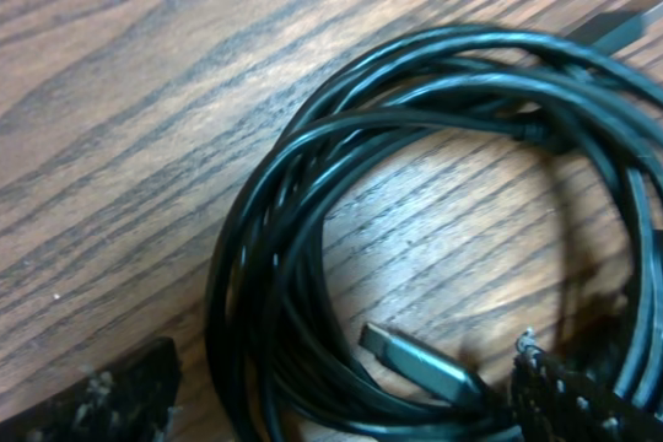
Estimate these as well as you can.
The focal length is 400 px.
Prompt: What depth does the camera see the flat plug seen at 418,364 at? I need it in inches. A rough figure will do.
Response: It's 4 inches away.

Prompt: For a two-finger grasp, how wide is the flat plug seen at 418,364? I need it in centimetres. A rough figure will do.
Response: Approximately 1 centimetre.

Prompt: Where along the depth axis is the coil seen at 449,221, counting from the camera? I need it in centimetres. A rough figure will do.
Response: Around 12 centimetres.

